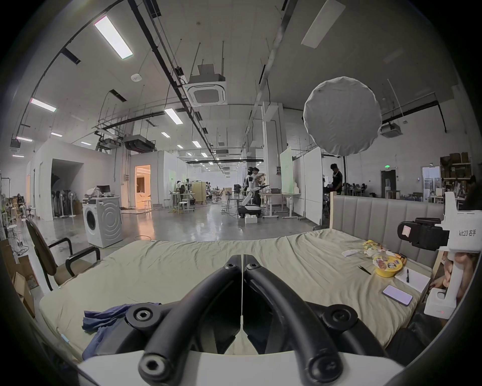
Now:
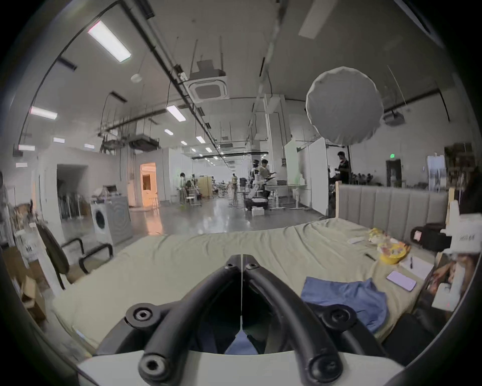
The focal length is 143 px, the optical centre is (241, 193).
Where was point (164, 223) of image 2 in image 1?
[156, 227]
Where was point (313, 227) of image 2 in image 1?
[307, 238]
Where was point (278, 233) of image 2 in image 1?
[270, 243]
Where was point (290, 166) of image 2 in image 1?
[285, 175]
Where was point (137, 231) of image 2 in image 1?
[128, 234]
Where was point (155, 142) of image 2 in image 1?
[151, 144]
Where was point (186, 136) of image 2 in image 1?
[182, 139]
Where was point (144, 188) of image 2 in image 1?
[138, 190]
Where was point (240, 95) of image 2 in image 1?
[238, 102]
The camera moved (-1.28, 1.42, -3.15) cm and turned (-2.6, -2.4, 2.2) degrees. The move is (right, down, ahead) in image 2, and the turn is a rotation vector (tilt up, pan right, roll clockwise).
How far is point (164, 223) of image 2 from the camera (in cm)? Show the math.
Same point in image 1: (156, 227)
Lens distortion: too large to triangulate
Depth ≈ 344.1 cm
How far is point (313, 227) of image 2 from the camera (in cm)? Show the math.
Same point in image 1: (307, 238)
Lens distortion: too large to triangulate
Depth ≈ 114.7 cm
